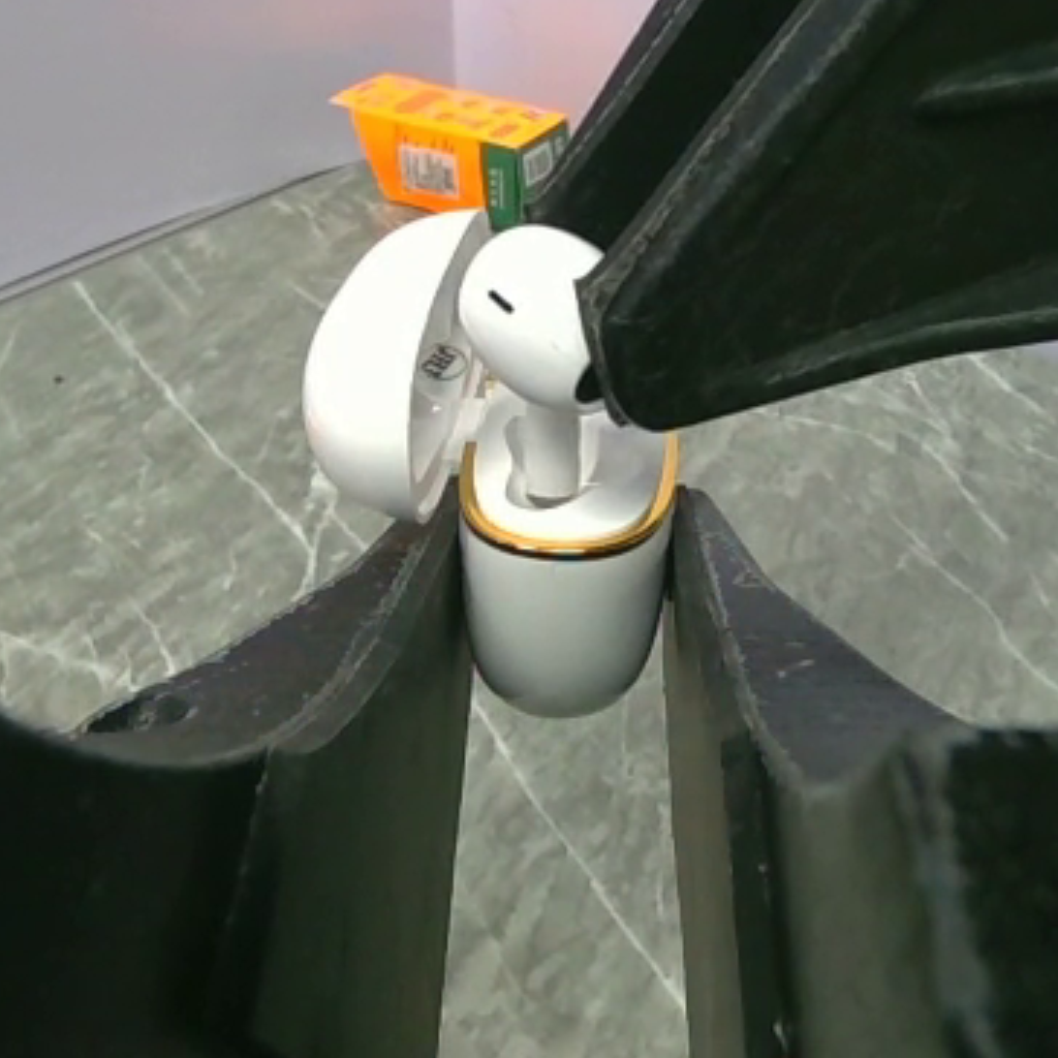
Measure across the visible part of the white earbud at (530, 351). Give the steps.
Physical span ≈ 2.8 cm
Edge pixels: (530, 225), (530, 495)
Span in the image = 495 − 225 = 270 px
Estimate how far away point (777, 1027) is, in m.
0.06
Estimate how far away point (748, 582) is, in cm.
10.7
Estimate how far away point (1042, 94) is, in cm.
9.3
